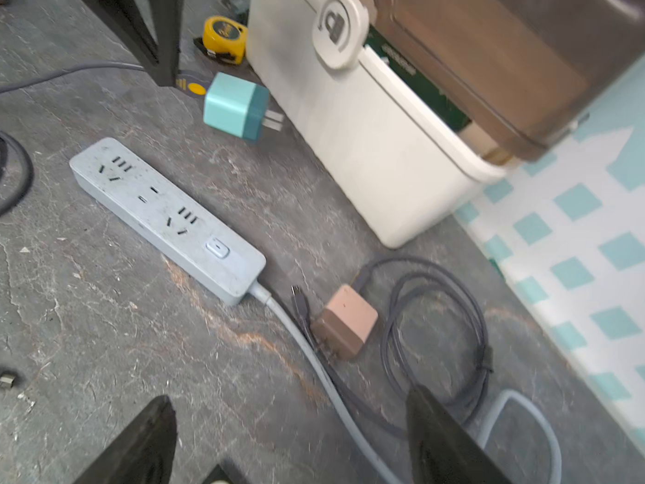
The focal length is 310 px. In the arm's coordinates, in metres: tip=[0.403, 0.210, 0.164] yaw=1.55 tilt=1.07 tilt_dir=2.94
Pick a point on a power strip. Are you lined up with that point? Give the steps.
Power strip: at (196, 241)
Going straight down, the gripper lands at: (218, 440)
Gap right in the picture ≈ -0.038 m
Gap up in the picture ≈ 0.126 m
Picture right, in the arm's axes = (cos(yaw), sin(yaw)) = (cos(1.55), sin(1.55)) = (0.021, 1.000)
Picture up, in the arm's axes = (-sin(yaw), cos(yaw)) = (-1.000, 0.021)
Move = gap right × picture right + gap up × picture up = -0.038 × (0.021, 1.000) + 0.126 × (-1.000, 0.021) = (-0.127, -0.035) m
Target = tip + move = (0.403, 0.210) + (-0.127, -0.035) = (0.276, 0.175) m
Distance to move = √((-0.127)² + (-0.035)²) = 0.132 m
Lined up (within 0.02 m)? 0.132 ≥ 0.02, so no
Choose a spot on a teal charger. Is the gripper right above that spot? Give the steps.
Teal charger: at (236, 100)
Going straight down, the gripper lands at: (218, 440)
Gap right in the picture ≈ -0.026 m (measured parallel to the ground, though from here the point appears right of the landing spot)
Gap up in the picture ≈ 0.202 m
Picture right, in the arm's axes = (cos(yaw), sin(yaw)) = (cos(1.55), sin(1.55)) = (0.021, 1.000)
Picture up, in the arm's axes = (-sin(yaw), cos(yaw)) = (-1.000, 0.021)
Move = gap right × picture right + gap up × picture up = -0.026 × (0.021, 1.000) + 0.202 × (-1.000, 0.021) = (-0.203, -0.022) m
Target = tip + move = (0.403, 0.210) + (-0.203, -0.022) = (0.200, 0.188) m
Distance to move = √((-0.203)² + (-0.022)²) = 0.204 m
Lined up (within 0.02 m)? 0.204 ≥ 0.02, so no
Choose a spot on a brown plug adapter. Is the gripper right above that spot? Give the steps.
Brown plug adapter: at (344, 323)
Going straight down, the gripper lands at: (218, 440)
Gap right in the picture ≈ 0.088 m
Gap up in the picture ≈ 0.078 m
Picture right, in the arm's axes = (cos(yaw), sin(yaw)) = (cos(1.55), sin(1.55)) = (0.021, 1.000)
Picture up, in the arm's axes = (-sin(yaw), cos(yaw)) = (-1.000, 0.021)
Move = gap right × picture right + gap up × picture up = 0.088 × (0.021, 1.000) + 0.078 × (-1.000, 0.021) = (-0.076, 0.090) m
Target = tip + move = (0.403, 0.210) + (-0.076, 0.090) = (0.327, 0.300) m
Distance to move = √((-0.076)² + 0.090²) = 0.118 m
Lined up (within 0.02 m)? 0.118 ≥ 0.02, so no
